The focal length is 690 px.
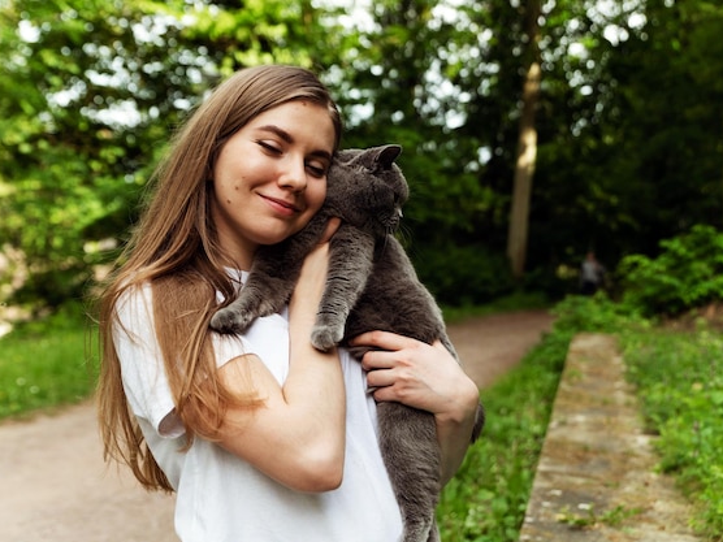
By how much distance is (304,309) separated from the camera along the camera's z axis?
1.70 m

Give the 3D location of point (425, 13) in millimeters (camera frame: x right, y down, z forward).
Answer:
(1561, -6257, 16716)

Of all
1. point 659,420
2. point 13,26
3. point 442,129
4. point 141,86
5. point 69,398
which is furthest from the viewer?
point 442,129

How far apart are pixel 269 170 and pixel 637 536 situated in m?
2.17

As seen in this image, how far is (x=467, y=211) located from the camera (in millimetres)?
17980

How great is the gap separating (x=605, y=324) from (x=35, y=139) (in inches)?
409

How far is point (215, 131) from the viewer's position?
1.67 meters

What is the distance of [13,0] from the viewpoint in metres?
10.5

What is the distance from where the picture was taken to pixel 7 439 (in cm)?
592

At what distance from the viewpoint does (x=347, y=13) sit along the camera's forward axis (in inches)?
452

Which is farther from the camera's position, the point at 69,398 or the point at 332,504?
the point at 69,398

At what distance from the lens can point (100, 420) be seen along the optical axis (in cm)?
180

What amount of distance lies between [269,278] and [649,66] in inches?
848

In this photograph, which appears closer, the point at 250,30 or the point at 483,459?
the point at 483,459

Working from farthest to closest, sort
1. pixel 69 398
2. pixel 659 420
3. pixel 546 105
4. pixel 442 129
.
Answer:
pixel 546 105 > pixel 442 129 > pixel 69 398 > pixel 659 420

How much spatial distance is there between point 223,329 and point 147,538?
3261 millimetres

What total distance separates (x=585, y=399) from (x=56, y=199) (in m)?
9.55

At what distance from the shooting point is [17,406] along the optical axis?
669 centimetres

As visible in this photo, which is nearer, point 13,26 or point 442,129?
point 13,26

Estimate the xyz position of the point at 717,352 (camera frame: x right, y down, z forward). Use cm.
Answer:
(312, 72, 610)

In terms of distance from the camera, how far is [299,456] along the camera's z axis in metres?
1.36

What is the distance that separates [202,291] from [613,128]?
883 inches

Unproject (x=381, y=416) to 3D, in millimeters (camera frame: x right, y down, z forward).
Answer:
(51, 372, 1753)
